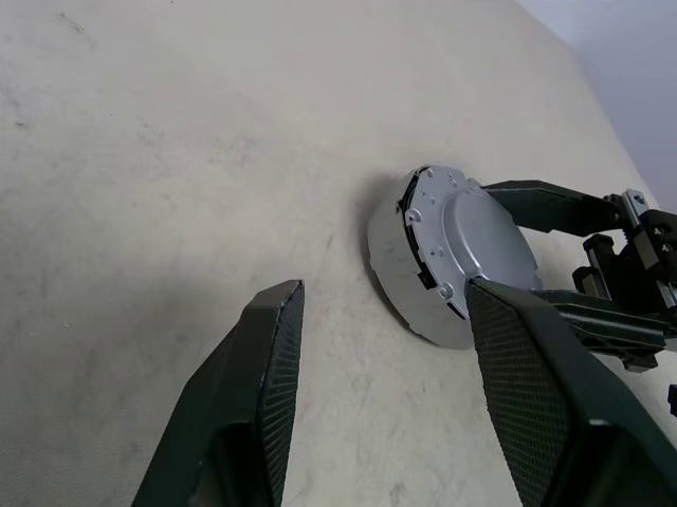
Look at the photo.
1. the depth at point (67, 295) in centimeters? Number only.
11.2
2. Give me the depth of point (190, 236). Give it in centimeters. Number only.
14.1
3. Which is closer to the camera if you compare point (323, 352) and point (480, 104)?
point (323, 352)
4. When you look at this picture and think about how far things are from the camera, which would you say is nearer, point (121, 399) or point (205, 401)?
point (205, 401)
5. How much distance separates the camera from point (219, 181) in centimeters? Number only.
15.7
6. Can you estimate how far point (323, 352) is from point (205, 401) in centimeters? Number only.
9.0
